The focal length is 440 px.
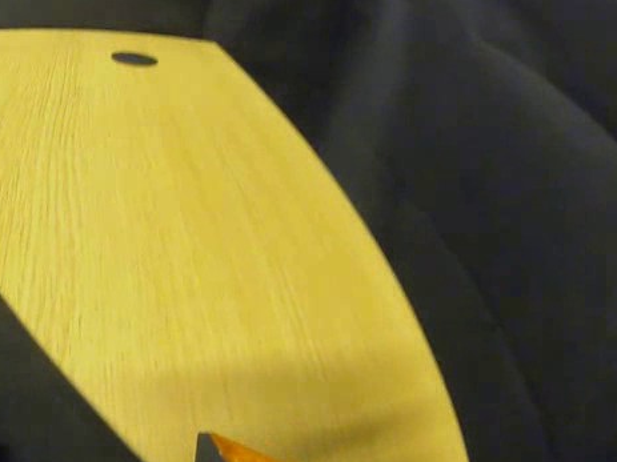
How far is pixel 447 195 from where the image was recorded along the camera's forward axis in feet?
2.246

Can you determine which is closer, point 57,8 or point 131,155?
point 131,155

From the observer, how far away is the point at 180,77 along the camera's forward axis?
48.2 cm

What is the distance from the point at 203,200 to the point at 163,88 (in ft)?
0.713

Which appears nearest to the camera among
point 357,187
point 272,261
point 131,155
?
point 272,261

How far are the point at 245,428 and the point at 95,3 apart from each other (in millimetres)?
665

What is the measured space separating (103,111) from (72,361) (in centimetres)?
28.3

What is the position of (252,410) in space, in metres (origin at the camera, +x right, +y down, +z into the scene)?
(-0.021, 0.092, 0.188)

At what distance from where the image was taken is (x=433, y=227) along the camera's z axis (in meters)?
0.713

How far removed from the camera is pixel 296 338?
0.767 feet

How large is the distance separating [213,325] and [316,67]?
70.0 cm

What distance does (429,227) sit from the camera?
2.358 ft

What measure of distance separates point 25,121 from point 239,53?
1.565 ft

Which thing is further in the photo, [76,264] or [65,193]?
[65,193]

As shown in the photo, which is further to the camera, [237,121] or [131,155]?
[237,121]

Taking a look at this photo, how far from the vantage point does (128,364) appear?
0.177 metres

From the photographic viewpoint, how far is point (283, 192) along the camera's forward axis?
0.346m

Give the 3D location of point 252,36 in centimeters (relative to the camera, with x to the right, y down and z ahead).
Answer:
(-5.3, -37.0, 69.0)

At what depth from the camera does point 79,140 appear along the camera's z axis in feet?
1.002

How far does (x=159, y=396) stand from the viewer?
17.1cm

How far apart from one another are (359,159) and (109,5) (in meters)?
0.511

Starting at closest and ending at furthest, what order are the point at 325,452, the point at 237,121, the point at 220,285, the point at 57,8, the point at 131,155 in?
the point at 325,452 → the point at 220,285 → the point at 131,155 → the point at 237,121 → the point at 57,8

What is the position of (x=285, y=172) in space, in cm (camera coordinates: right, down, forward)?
(-1.7, -5.5, 37.4)
